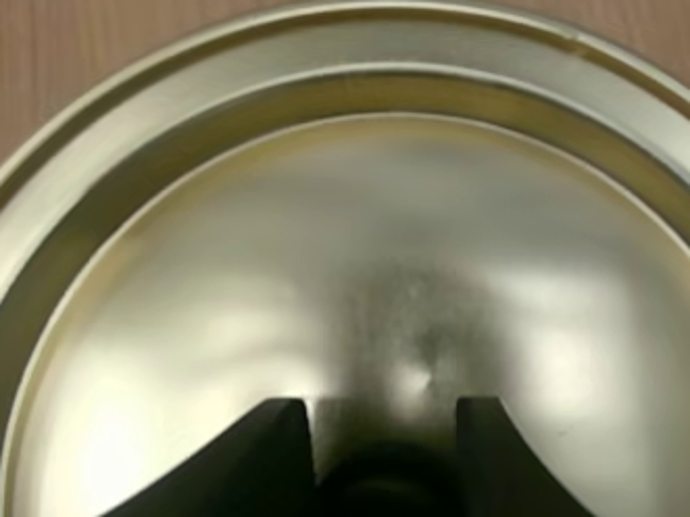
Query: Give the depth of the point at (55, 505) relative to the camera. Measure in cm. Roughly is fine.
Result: 16
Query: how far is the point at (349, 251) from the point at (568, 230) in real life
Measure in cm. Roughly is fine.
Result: 4
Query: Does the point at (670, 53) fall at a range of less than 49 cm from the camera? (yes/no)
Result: Yes
